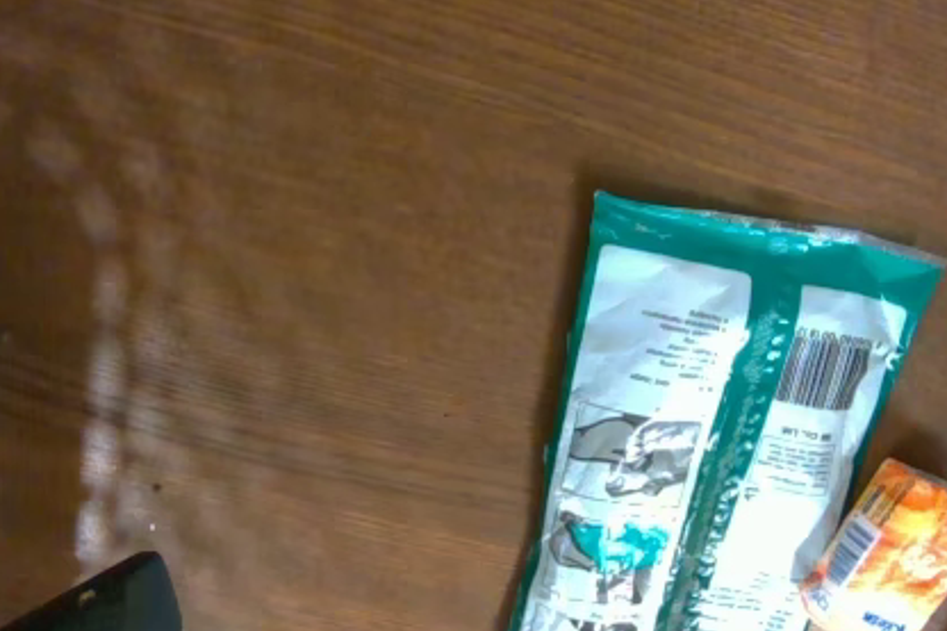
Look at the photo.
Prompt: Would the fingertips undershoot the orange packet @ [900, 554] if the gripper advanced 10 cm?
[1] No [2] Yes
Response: [2] Yes

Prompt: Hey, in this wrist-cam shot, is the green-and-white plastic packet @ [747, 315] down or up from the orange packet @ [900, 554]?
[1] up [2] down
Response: [1] up

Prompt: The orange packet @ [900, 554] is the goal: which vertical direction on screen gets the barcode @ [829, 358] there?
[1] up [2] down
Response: [2] down

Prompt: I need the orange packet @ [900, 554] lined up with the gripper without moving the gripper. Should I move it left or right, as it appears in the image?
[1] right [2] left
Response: [2] left

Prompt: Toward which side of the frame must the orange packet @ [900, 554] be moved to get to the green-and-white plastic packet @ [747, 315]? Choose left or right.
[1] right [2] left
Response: [2] left

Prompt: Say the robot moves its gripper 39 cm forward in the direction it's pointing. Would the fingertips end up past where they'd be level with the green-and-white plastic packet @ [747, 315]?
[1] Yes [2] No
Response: [1] Yes

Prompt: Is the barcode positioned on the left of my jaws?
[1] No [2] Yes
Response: [1] No

